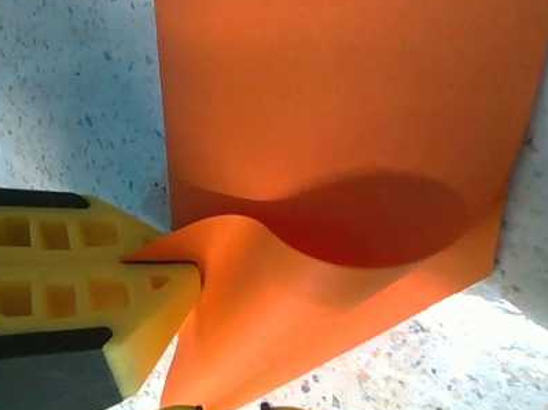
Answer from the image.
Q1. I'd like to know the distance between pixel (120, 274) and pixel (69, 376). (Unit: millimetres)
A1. approx. 28 millimetres

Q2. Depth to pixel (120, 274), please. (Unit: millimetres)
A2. approx. 137 millimetres

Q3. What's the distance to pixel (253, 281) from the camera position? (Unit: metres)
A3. approx. 0.136 metres

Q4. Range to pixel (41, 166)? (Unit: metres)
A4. approx. 0.217 metres

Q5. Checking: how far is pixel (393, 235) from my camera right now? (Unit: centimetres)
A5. approx. 11.6 centimetres

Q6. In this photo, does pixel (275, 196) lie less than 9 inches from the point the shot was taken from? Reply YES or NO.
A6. YES

